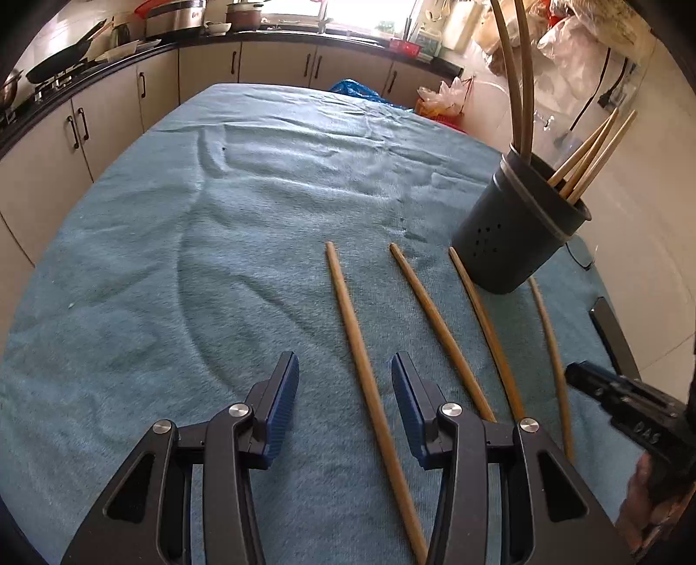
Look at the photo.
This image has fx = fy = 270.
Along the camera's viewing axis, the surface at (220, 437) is 2.5 inches out.
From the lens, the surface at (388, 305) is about 6.5 inches away.
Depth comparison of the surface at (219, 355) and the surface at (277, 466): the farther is the surface at (219, 355).
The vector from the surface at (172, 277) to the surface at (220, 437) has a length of 4.4 inches.
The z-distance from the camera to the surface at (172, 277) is 5.4 inches.
